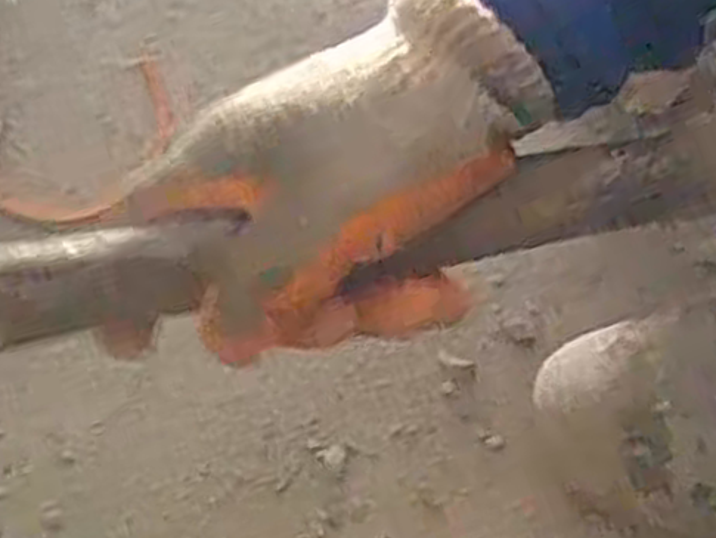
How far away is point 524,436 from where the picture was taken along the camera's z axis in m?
0.59

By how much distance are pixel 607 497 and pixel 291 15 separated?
319 millimetres

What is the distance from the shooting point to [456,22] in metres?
0.33

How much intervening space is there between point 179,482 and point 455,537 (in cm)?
14.4

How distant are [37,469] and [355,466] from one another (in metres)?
0.17

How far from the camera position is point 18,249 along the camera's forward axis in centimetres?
33.7

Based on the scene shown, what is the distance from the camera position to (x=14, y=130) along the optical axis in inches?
24.34

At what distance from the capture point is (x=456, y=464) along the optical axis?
1.928 feet

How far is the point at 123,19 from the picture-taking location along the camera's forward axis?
0.65 m

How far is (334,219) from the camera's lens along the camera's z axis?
326mm

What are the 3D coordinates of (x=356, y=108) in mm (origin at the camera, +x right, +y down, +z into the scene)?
(-1, -47, 328)

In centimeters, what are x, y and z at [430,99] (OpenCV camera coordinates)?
(2.1, -5.0, 33.4)

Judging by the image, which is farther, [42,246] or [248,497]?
[248,497]

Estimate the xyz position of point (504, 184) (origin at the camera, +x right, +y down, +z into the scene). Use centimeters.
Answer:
(4.8, -2.8, 37.1)

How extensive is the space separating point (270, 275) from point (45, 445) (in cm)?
29.4

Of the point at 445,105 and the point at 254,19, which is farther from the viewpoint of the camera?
the point at 254,19

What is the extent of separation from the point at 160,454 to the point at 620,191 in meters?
0.30

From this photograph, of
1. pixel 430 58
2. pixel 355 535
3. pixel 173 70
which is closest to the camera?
pixel 430 58

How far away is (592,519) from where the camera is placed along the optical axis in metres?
0.59

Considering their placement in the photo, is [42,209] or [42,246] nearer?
[42,246]

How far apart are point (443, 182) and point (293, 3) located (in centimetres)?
34.6

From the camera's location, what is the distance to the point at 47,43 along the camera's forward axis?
0.64m

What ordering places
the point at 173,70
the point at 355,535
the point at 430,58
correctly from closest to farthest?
the point at 430,58 → the point at 355,535 → the point at 173,70
